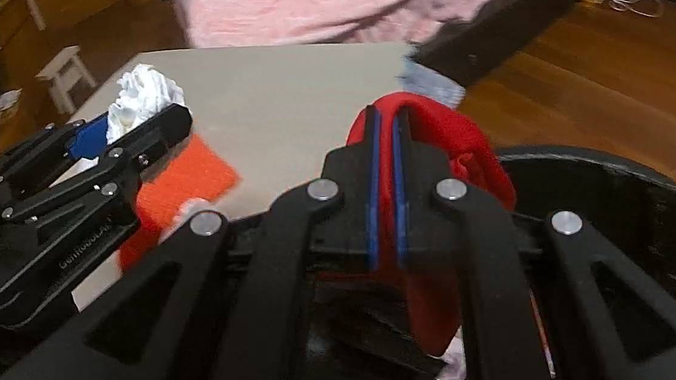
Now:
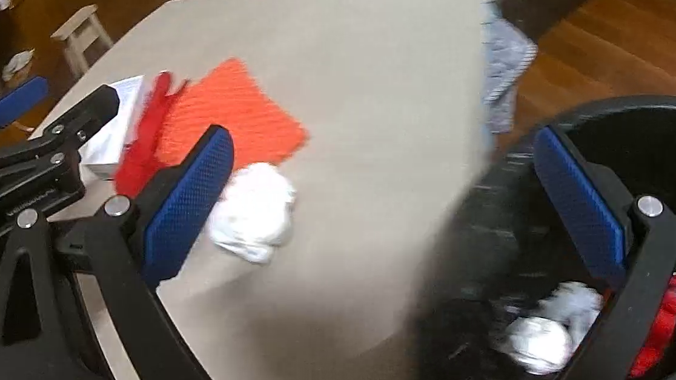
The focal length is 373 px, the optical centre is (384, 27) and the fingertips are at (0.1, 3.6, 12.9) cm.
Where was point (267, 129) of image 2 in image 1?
[206, 172]
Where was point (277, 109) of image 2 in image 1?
[216, 157]
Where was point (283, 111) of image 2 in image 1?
[221, 158]
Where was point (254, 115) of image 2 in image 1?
[195, 161]
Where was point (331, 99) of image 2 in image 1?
[261, 148]
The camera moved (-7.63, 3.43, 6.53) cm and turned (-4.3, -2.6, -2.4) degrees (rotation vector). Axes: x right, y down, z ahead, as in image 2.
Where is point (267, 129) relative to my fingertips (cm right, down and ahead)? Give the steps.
Same point in image 1: (206, 172)
Lens distortion: too large to triangulate
Depth ≈ 28.8 cm
Right of the camera ≈ -9.7 cm
Down from the camera ≈ 8.4 cm
Offset = (right, down, depth) − fingertips = (-9.7, 8.4, 28.8) − (0.1, 3.6, 12.9) = (-9.8, 4.8, 15.9) cm
Between the fingers? no
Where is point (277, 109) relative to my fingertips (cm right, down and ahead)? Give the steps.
Same point in image 1: (216, 157)
Lens distortion: too large to triangulate
Depth ≈ 30.4 cm
Right of the camera ≈ -9.2 cm
Down from the camera ≈ 7.0 cm
Offset = (right, down, depth) − fingertips = (-9.2, 7.0, 30.4) − (0.1, 3.6, 12.9) = (-9.3, 3.4, 17.5) cm
Between the fingers? no
